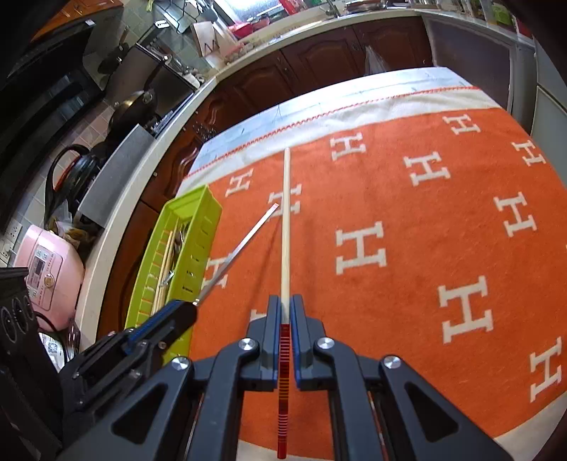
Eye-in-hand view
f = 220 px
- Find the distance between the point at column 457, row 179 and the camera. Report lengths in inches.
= 5.8
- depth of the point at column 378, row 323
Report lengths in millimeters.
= 137
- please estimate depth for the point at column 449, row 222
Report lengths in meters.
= 0.139
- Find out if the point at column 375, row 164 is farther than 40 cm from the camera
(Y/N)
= N
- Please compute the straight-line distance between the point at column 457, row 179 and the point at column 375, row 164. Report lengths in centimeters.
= 8.8
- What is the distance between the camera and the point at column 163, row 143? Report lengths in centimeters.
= 47.7
